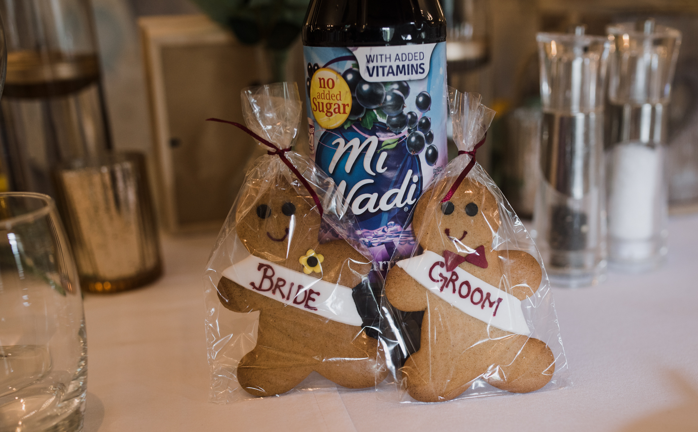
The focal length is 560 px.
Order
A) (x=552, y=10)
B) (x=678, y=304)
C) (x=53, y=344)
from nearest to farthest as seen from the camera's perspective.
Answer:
(x=53, y=344)
(x=678, y=304)
(x=552, y=10)

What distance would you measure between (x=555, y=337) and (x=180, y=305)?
0.41 metres

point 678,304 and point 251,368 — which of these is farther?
point 678,304

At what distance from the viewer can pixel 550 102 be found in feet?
2.06

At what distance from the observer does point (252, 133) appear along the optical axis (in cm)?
46

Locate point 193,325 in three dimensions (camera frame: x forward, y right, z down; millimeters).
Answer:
(603, -170, 119)

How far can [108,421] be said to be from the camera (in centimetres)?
45

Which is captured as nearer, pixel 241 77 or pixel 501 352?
pixel 501 352

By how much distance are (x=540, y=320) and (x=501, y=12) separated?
72 cm

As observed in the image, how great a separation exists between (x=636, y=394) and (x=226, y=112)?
2.08 feet

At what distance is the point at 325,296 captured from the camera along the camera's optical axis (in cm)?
46

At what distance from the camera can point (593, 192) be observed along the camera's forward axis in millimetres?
638

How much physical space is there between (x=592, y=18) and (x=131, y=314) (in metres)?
0.74

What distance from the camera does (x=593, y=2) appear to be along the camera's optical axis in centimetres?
96

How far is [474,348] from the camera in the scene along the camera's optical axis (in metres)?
0.45

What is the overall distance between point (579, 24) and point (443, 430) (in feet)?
1.60

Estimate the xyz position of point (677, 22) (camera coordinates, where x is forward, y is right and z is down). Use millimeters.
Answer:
(767, 452, -266)

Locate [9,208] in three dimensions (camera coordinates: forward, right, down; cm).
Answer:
(43, -26, -1)

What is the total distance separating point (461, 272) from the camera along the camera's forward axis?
452 mm

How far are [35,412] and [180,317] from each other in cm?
23

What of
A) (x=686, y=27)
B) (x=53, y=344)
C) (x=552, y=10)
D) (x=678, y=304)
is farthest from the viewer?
(x=552, y=10)

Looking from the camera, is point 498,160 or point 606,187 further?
point 498,160

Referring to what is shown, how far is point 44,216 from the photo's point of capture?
39 centimetres
